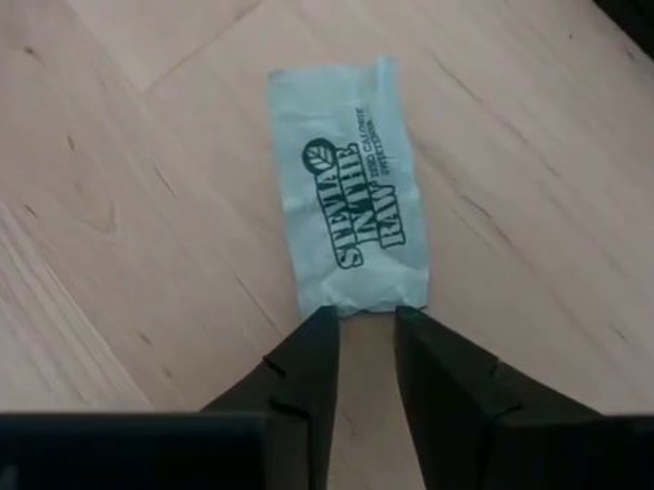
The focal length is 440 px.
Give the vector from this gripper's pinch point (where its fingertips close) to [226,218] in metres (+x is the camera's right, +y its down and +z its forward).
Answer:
(-0.034, -0.026, 0.000)

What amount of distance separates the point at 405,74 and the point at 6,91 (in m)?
0.106

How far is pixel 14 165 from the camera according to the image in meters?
0.112

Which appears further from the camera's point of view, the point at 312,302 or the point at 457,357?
the point at 312,302

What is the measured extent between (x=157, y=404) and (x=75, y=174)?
62 millimetres

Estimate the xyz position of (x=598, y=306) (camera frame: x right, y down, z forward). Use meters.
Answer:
(0.065, 0.015, 0.104)

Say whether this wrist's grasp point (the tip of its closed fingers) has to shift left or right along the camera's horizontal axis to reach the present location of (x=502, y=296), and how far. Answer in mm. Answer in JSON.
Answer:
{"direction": "right", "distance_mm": 33}

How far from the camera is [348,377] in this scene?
0.340 ft

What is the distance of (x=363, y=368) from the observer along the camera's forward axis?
0.341 feet

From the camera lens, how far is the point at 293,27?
0.115 meters

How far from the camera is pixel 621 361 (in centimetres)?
10.3

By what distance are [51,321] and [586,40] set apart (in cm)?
15.3

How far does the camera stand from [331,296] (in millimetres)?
104

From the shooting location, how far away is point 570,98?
111mm

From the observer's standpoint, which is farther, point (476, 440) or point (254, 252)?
point (254, 252)

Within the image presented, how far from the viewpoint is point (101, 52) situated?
116 mm

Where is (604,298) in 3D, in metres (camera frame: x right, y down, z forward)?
(0.066, 0.013, 0.105)

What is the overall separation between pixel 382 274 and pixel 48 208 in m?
0.086

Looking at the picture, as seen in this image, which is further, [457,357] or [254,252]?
[254,252]

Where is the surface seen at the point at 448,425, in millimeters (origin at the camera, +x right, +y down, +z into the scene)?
(20, 30, 72)

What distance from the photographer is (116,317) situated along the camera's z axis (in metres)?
0.107

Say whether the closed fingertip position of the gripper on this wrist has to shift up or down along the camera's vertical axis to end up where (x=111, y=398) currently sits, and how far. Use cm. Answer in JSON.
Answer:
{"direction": "down", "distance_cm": 1.8}

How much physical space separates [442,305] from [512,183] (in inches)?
1.38

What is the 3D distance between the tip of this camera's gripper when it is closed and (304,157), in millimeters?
44

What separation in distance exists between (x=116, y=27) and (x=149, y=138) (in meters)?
0.033
